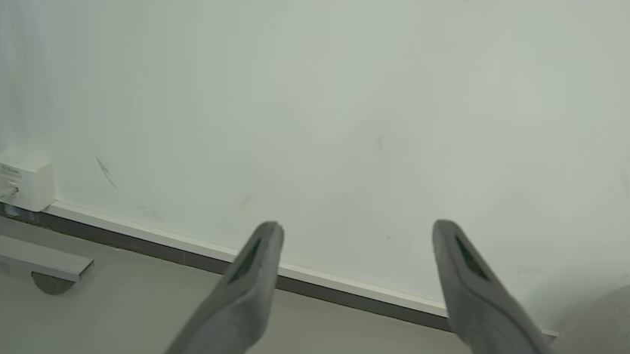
Prompt: What is the direct line distance between the point at (32, 95) and the socket box seen at (20, 180)? Answer in a sentence.
Response: Between the point at (32, 95) and the socket box seen at (20, 180), the distance is 0.15 metres.

Prompt: For this image, determine the depth of the socket box seen at (20, 180). Answer in a sentence.
Response: As far as I can tell, the socket box seen at (20, 180) is 0.69 metres from the camera.

Prompt: The point at (69, 210) closer than 2 metres to the lens? (Y/N)
Response: Y

